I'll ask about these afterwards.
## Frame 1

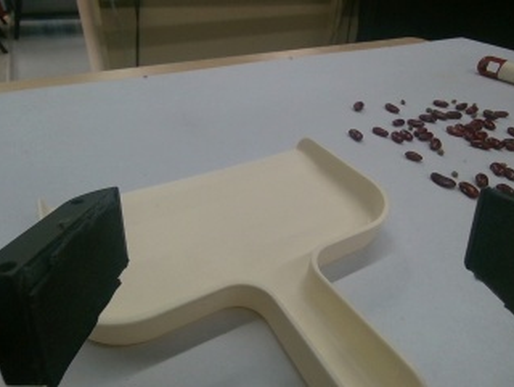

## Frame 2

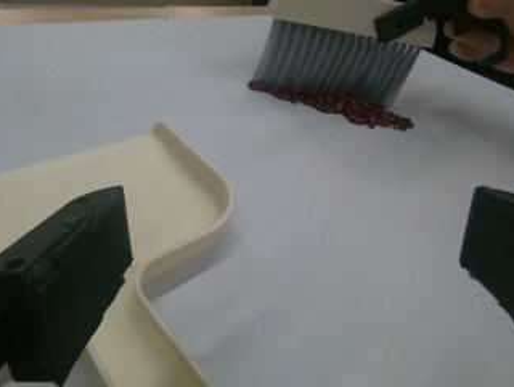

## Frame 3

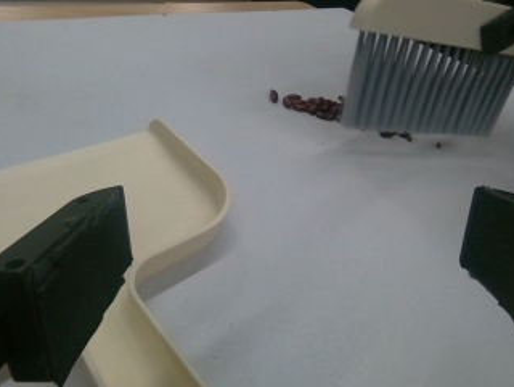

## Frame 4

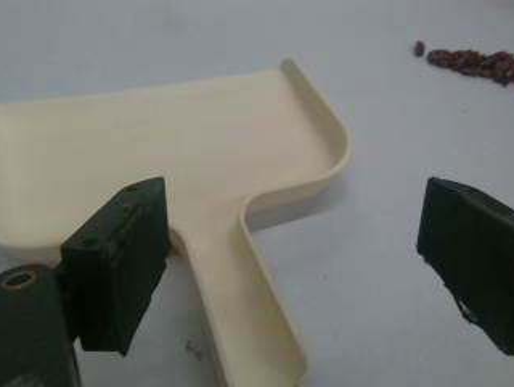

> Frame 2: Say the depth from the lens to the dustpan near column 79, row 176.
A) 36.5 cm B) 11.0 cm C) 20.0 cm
C
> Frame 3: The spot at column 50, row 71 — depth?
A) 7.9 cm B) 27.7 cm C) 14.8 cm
B
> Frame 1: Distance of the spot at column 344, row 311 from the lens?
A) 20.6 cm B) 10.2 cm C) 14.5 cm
C
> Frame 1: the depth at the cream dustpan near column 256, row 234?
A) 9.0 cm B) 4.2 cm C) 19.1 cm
C
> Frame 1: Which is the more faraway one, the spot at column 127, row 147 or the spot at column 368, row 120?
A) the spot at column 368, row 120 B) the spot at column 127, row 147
A
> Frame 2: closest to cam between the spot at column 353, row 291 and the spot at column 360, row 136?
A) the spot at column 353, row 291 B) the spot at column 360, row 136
A
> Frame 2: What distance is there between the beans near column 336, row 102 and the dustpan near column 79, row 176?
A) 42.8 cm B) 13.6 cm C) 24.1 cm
C
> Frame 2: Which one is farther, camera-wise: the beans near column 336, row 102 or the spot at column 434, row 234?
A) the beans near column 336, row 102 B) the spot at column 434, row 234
A
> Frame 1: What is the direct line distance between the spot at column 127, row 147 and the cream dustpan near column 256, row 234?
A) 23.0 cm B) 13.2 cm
B
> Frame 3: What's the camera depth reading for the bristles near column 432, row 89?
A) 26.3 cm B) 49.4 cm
A
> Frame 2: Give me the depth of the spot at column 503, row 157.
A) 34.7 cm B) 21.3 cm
A
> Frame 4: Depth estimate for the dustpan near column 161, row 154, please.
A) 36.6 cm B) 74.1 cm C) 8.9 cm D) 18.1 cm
D
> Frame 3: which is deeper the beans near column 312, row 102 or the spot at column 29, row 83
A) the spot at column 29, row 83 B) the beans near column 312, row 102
B
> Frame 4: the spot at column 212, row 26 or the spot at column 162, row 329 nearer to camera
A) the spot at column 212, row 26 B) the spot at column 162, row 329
B
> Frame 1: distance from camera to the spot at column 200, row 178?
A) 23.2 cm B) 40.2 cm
A
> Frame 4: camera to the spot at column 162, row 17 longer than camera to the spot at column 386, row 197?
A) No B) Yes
B
